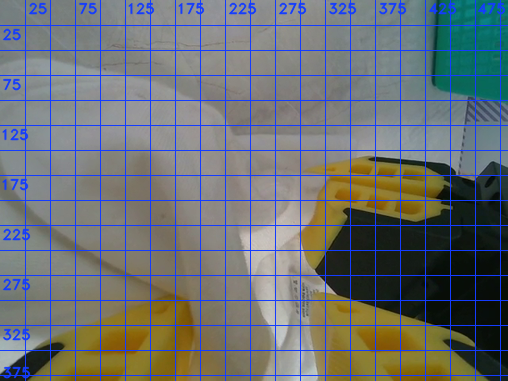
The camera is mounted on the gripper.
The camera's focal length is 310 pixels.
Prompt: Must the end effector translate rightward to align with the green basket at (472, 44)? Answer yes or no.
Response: Yes

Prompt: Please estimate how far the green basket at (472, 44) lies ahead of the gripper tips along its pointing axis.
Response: Roughly 26.5 centimetres

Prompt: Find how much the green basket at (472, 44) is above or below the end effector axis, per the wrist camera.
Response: Up by 6.9 centimetres

